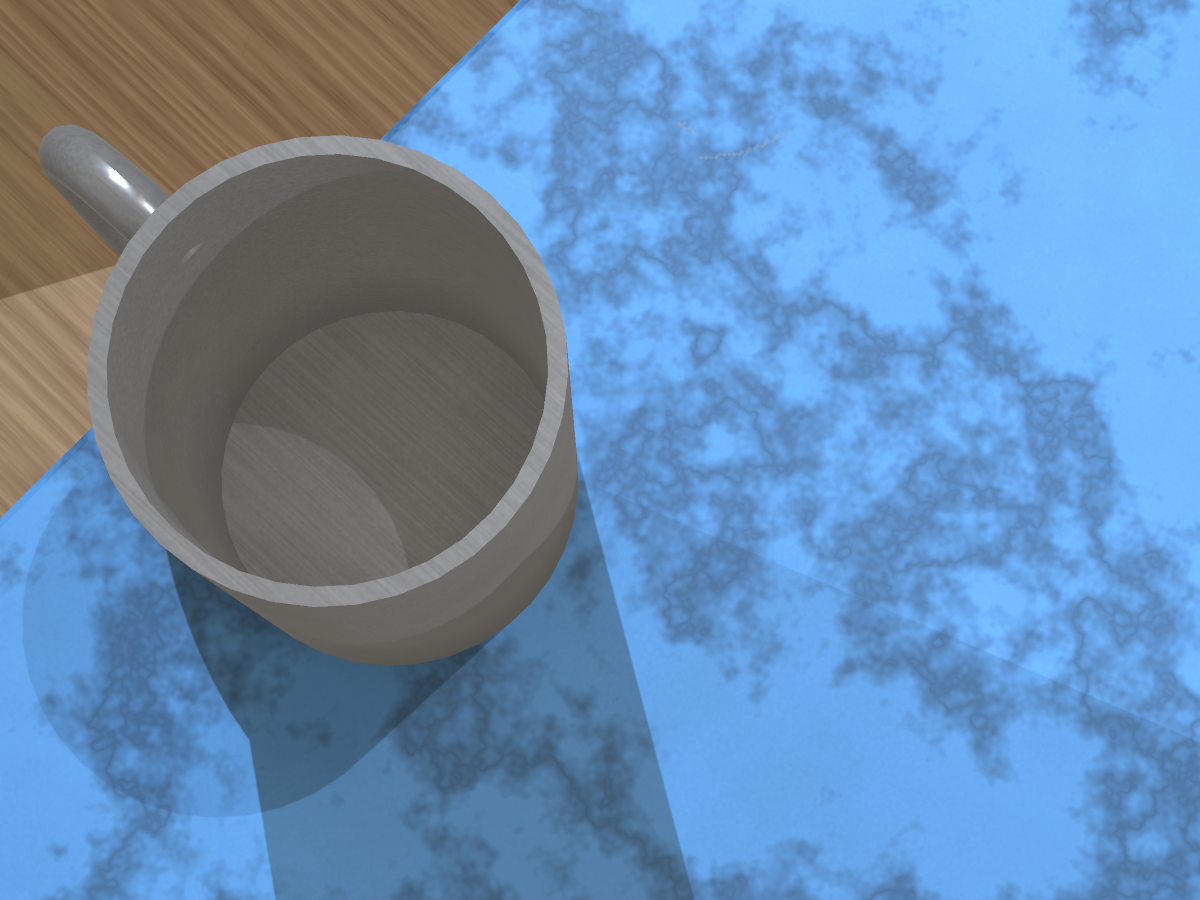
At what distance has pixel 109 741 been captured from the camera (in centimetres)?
45.0

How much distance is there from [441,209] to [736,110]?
0.116 meters

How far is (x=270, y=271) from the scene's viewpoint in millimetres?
410

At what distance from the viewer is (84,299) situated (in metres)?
1.431

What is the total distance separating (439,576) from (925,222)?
164mm

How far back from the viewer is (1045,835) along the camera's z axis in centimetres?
44.6

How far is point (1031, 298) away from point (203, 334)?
0.543 ft

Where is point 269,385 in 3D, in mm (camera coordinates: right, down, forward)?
(-65, -13, 458)

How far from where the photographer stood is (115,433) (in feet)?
1.150

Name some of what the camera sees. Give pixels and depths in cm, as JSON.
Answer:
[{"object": "mug", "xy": [332, 387], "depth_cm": 45.8}]

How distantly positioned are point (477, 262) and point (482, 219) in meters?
0.036

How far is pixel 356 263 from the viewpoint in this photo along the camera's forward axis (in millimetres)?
422

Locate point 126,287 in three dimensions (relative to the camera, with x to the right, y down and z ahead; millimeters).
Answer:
(-72, -25, 355)

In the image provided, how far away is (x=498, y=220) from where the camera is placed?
0.355 meters

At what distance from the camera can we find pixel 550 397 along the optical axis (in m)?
0.351
